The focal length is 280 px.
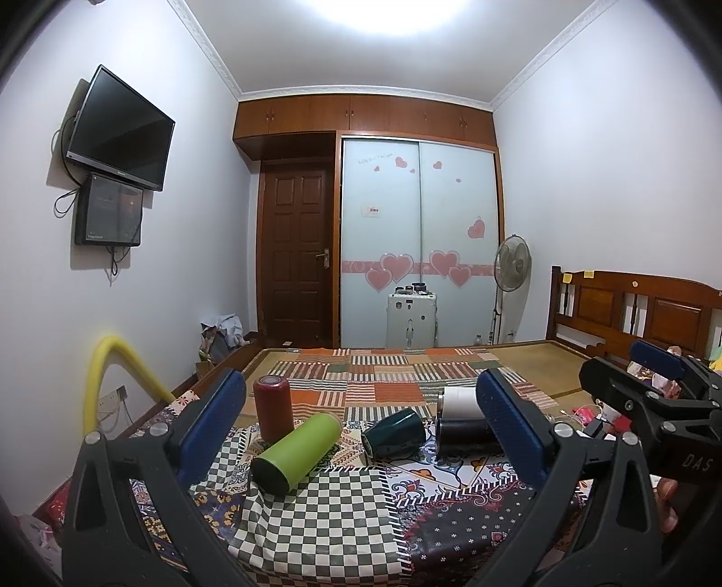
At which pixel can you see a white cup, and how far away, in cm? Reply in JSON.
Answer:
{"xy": [459, 402], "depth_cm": 43.2}

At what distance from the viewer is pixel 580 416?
0.622 meters

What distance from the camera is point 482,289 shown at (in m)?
2.367

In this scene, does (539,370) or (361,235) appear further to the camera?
(361,235)

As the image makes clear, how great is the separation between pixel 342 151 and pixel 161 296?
1.866 m

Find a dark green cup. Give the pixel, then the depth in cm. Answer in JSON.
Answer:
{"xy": [395, 432], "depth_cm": 37.8}

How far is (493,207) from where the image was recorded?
2313 mm

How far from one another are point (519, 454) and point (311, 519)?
12.04 inches

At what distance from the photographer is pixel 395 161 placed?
2274 mm

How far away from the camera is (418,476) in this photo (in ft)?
1.089

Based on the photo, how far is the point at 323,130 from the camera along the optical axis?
2183 millimetres

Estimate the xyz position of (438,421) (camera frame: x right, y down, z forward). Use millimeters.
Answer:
(127, 215, 409)

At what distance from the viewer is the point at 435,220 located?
2.318 metres

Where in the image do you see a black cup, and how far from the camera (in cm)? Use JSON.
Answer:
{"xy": [464, 436], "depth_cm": 35.8}

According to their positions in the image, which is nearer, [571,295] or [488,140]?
[571,295]

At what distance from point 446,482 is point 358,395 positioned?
0.707 m

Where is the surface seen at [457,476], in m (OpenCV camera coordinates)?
(0.139, 0.271, 0.320)

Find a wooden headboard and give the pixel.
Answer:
[641, 312]

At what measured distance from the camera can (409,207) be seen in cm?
231.2

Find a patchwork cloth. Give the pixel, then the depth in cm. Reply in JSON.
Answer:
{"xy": [316, 510], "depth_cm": 26.5}

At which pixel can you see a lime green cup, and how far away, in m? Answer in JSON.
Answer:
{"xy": [296, 451], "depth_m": 0.328}

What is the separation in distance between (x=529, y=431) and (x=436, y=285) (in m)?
2.369

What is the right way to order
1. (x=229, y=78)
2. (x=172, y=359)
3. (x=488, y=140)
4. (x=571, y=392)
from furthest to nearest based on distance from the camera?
(x=488, y=140), (x=229, y=78), (x=172, y=359), (x=571, y=392)
